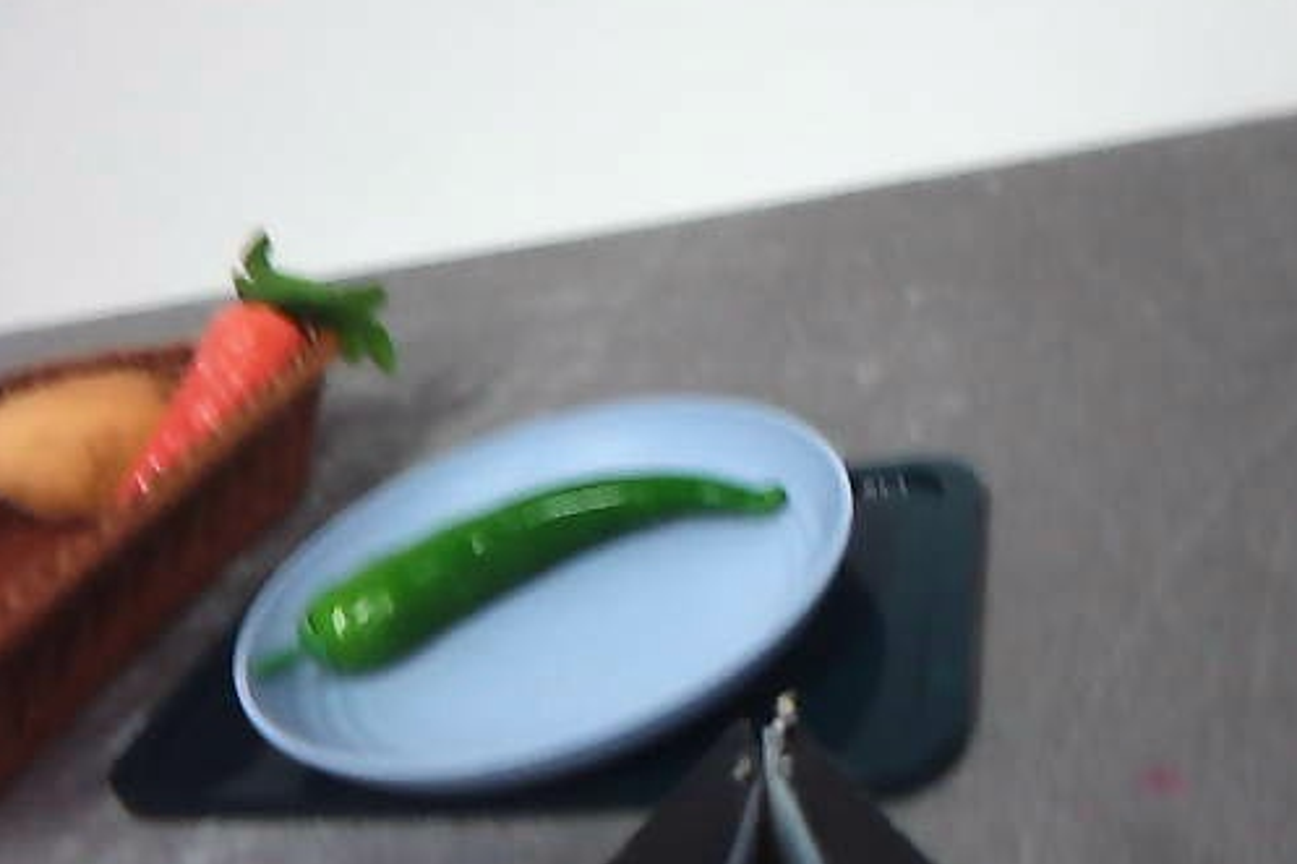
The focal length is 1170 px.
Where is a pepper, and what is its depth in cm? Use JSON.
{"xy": [369, 619], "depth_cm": 36.8}
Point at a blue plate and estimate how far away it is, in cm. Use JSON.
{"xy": [601, 653], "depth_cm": 36.3}
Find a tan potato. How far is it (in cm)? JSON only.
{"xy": [56, 445], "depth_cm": 47.5}
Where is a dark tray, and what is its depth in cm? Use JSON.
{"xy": [880, 666], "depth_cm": 33.4}
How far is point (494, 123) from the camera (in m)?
0.738
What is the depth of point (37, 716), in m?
0.382
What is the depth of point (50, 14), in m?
0.742
